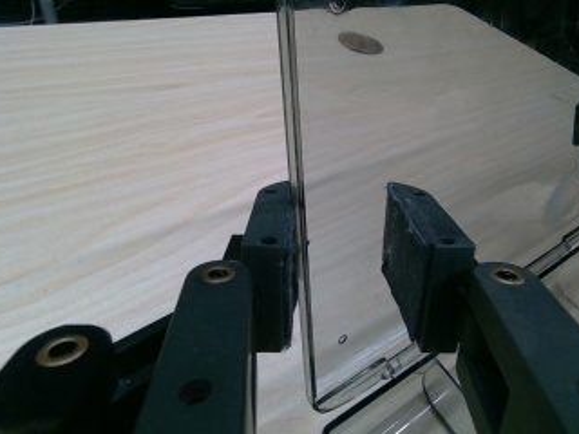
Q: How far from the camera would you say pixel x=299, y=226 is? Reply in plain English.
A: From the lens, pixel x=299, y=226 is about 0.093 m away.
Q: Measure the straight-line distance from pixel x=447, y=120 to pixel x=76, y=24. Reply in plain English.
A: The estimated distance from pixel x=76, y=24 to pixel x=447, y=120 is 0.345 m.
Q: the camera and pixel x=351, y=409 more than 0.05 m apart?
A: yes
